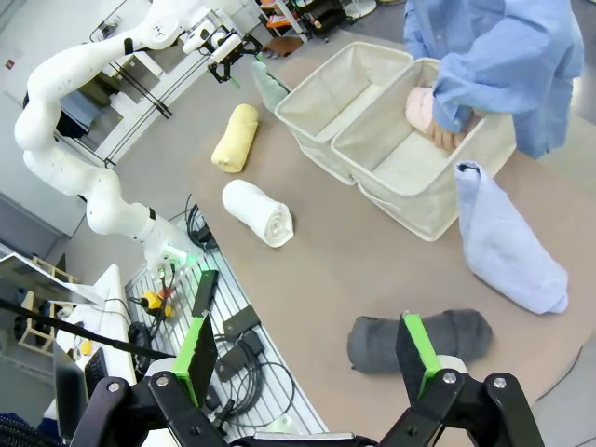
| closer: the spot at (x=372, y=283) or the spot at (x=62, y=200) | the spot at (x=372, y=283) |
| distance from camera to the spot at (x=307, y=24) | 2.81 m |
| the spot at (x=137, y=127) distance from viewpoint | 3.89 m |
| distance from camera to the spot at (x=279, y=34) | 3.25 m |
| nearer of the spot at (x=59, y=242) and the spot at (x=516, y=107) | the spot at (x=516, y=107) |
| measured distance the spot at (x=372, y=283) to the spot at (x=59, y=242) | 5.14 m |
